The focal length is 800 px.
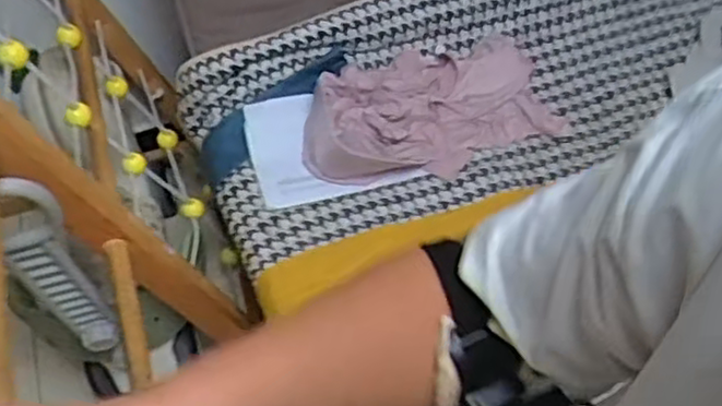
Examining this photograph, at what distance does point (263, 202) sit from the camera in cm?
136.0

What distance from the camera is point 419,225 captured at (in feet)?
4.370

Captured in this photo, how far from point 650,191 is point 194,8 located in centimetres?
119.8

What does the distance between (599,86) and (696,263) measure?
1268 mm

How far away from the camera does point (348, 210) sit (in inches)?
52.80

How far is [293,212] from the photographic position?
133.9 centimetres

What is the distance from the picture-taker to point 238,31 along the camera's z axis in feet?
4.748

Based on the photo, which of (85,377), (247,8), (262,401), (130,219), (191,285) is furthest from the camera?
(85,377)

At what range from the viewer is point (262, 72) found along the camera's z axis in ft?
4.747

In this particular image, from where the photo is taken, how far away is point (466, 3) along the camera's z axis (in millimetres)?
1533

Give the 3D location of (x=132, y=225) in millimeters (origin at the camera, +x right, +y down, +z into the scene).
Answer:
(-323, 32, 1141)

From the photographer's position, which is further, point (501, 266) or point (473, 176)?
point (473, 176)

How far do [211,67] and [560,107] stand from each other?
2.110 feet

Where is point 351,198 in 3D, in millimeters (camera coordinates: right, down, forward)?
(-17, -8, 1362)

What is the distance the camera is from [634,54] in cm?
150.5

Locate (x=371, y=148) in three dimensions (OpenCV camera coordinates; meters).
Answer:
(0.019, -0.093, 1.371)

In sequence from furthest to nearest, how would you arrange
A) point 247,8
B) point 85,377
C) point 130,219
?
point 85,377 > point 247,8 > point 130,219

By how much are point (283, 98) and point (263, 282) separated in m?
0.376

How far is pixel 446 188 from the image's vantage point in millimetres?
1375

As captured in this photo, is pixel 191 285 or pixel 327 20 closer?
pixel 191 285

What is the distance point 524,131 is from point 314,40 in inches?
16.45

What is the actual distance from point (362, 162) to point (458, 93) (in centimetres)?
24.0

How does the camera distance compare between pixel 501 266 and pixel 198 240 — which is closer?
pixel 501 266
